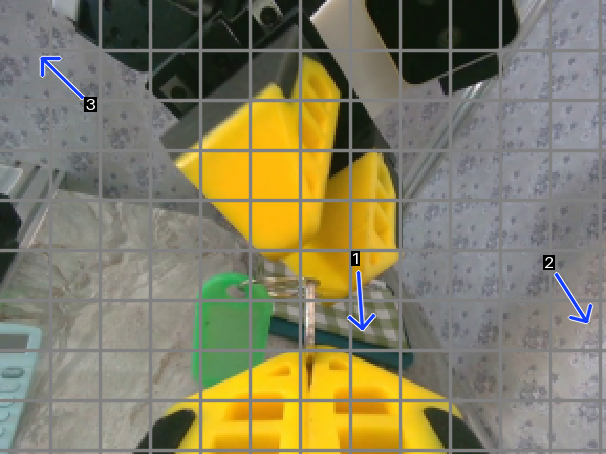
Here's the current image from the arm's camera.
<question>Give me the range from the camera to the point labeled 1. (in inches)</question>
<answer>26.5 inches</answer>
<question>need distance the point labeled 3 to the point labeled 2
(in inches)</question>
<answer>36.5 inches</answer>
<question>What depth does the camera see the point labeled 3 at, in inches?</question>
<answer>22.8 inches</answer>
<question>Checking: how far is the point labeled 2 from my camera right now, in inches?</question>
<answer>21.2 inches</answer>
